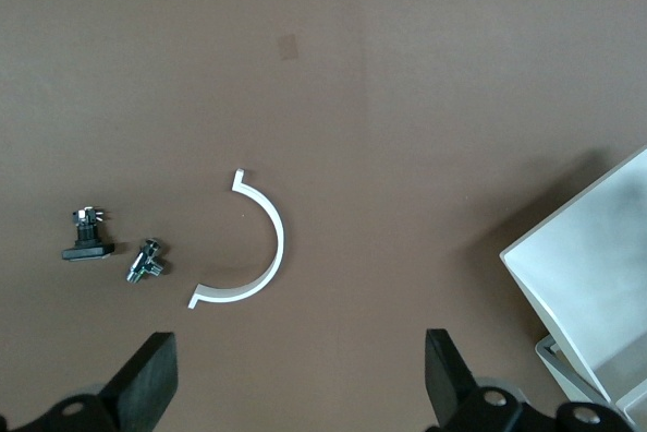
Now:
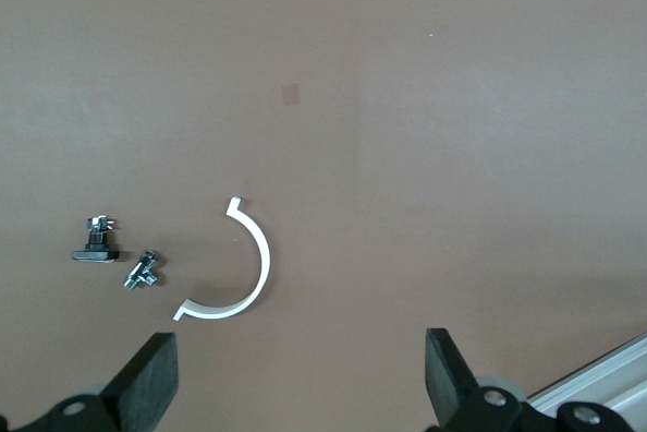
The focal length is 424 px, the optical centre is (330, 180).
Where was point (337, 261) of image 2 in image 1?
[355, 224]
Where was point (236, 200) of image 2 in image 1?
[240, 172]
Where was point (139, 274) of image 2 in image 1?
[143, 265]
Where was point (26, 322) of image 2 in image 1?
[20, 333]
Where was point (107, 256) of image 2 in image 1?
[102, 252]
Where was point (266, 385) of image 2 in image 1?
[294, 358]
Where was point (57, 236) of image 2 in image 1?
[38, 236]
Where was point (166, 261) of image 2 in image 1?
[169, 247]
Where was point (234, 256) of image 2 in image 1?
[245, 233]
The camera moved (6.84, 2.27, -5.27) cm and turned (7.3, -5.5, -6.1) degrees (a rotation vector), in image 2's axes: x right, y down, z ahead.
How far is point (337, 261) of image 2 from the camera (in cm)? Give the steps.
Same point in image 1: (355, 224)
Lens distortion: small
Without the rotation = (355, 224) rotated by (-7.3, 5.5, 6.1) degrees = (389, 285)
Parallax in x = 389 - 337 = 52 px
Pixels from centre = 389 - 330 = 59 px
Depth = (focal length · move right - pixels from centre · move ahead) / parallax = (424 · 6.84 - 59 · (-5.27)) / 52 = (2900.16 - (-310.93)) / 52 = 3211.09 / 52 = 61.8 cm
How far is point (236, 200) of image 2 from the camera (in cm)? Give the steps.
Same point in image 1: (240, 172)
Lens distortion: small
Without the rotation = (240, 172) rotated by (-7.3, 5.5, 6.1) degrees = (280, 219)
Parallax in x = 280 - 236 = 44 px
Pixels from centre = 280 - 330 = -50 px
Depth = (focal length · move right - pixels from centre · move ahead) / parallax = (424 · 6.84 - (-50) · (-5.27)) / 44 = (2900.16 - 263.5) / 44 = 2636.66 / 44 = 59.9 cm
